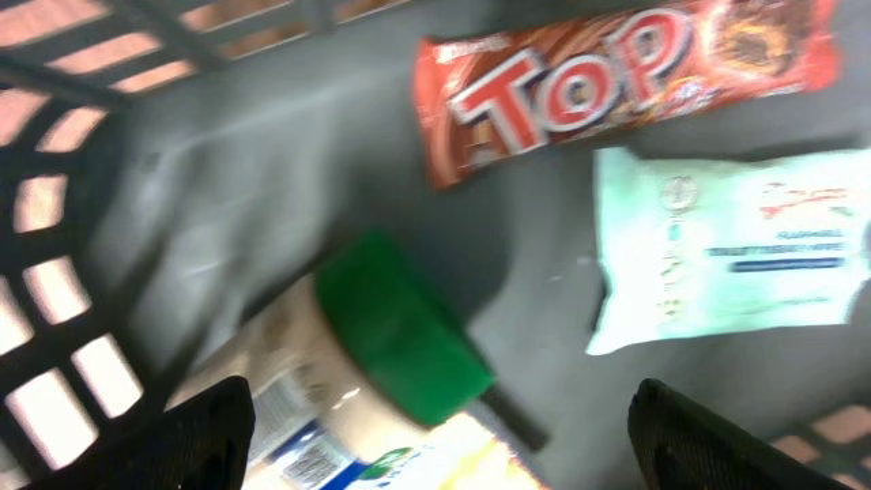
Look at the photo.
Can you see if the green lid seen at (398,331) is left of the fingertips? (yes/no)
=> yes
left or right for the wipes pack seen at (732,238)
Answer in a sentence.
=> Relative to the gripper, the wipes pack seen at (732,238) is on the right.
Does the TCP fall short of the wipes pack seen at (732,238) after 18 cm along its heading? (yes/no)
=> no
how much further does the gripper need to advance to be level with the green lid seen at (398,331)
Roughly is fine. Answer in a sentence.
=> The green lid seen at (398,331) lies ahead of the gripper tips, along the gripper axis, by 1 in.
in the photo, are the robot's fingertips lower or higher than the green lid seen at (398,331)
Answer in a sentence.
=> The robot's fingertips are lower in the photo.
